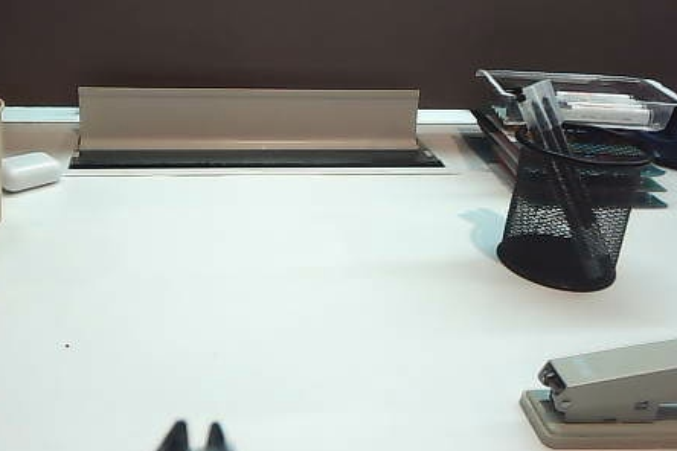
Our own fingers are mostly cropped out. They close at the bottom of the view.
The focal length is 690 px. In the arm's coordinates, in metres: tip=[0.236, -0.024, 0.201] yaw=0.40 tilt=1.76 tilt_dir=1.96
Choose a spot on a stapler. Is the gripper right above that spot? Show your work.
Stapler: pixel (662, 393)
Where the gripper would land: below the picture
Gap right in the picture ≈ 0.207 m
Gap up in the picture ≈ 0.214 m
Picture right, in the arm's axes = (cos(yaw), sin(yaw)) = (cos(0.40), sin(0.40)) = (0.921, 0.389)
Picture up, in the arm's axes = (-sin(yaw), cos(yaw)) = (-0.389, 0.921)
Move = gap right * picture right + gap up * picture up = 0.207 * (0.921, 0.389) + 0.214 * (-0.389, 0.921) = (0.107, 0.278) m
Target = tip + move = (0.236, -0.024) + (0.107, 0.278) = (0.343, 0.254) m
Length of the move = sqrt(0.107^2 + 0.278^2) = 0.298 m
Lined up (within 0.02 m)? 0.298 >= 0.02, so no
